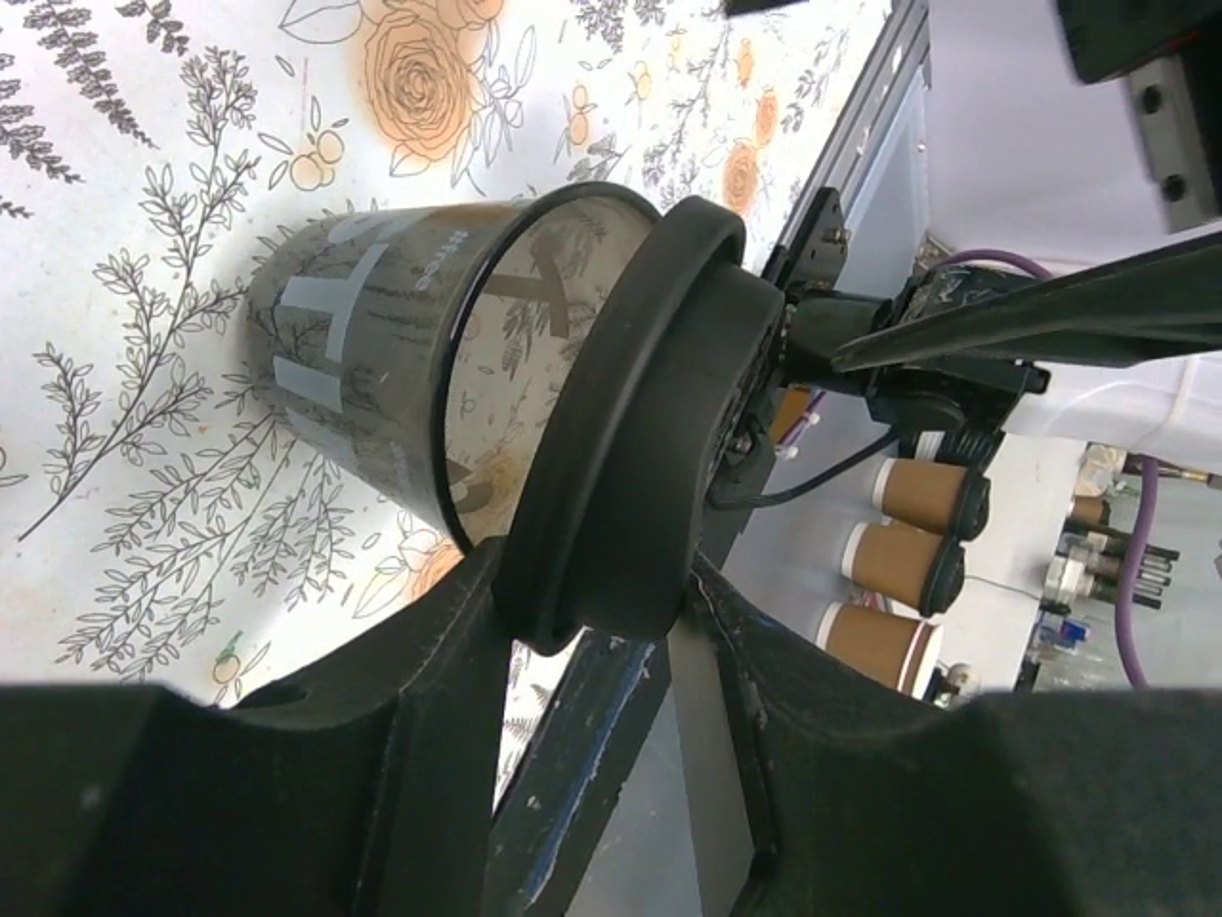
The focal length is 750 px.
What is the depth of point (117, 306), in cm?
16.9
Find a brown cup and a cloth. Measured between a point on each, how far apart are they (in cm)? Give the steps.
Brown cup: at (909, 564), depth ≈ 73.9 cm
Cloth: at (188, 549), depth ≈ 19.7 cm
Difference in the image plane ≈ 42.6 cm
Depth difference = 73.9 - 19.7 = 54.2 cm
Straight-line distance = √(difference in the image plane² + depth difference²) = √(42.6² + 54.2²) = 68.9 cm
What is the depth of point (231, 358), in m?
0.194
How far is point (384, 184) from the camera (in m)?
0.219
